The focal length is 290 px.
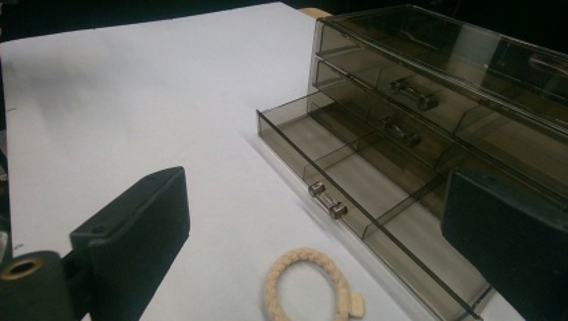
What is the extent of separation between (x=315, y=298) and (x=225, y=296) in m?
0.055

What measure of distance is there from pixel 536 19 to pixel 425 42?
1.218 m

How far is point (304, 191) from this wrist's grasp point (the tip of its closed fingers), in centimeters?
13.5

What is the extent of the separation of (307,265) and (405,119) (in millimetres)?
130

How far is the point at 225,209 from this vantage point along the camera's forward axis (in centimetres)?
22.7

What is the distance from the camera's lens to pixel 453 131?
194 mm

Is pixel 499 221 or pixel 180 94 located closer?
pixel 499 221

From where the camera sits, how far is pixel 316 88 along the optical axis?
296 mm

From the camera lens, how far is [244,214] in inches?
8.84

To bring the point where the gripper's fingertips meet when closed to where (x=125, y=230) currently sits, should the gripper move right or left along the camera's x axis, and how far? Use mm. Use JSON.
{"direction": "left", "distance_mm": 42}

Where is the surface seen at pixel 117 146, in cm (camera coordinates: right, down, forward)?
(-15.8, -1.3, 27.5)

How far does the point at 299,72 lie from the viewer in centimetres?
41.0

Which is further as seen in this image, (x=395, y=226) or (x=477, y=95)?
(x=395, y=226)

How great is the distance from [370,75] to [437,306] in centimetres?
16.9

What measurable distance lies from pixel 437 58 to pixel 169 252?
0.312 metres

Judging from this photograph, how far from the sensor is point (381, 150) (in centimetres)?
25.3

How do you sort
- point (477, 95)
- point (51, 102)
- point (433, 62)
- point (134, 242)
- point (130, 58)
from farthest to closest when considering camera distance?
point (130, 58), point (51, 102), point (433, 62), point (477, 95), point (134, 242)

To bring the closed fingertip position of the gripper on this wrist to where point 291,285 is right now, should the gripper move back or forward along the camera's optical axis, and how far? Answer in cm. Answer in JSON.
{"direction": "forward", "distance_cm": 7.3}

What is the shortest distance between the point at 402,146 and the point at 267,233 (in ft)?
0.412

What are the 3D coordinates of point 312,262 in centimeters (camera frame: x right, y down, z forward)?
(2.0, 7.0, 19.8)

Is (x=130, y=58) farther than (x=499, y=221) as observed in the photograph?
Yes

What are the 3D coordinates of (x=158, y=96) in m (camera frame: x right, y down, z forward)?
(-0.148, -0.075, 0.344)

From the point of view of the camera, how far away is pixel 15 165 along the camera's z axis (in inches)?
9.90

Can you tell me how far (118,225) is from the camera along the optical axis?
2.39 inches

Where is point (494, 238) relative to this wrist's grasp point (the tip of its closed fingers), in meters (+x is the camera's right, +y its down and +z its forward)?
(0.044, 0.013, -0.040)

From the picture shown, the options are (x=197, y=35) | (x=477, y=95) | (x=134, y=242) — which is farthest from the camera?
(x=197, y=35)

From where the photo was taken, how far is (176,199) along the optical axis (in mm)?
83
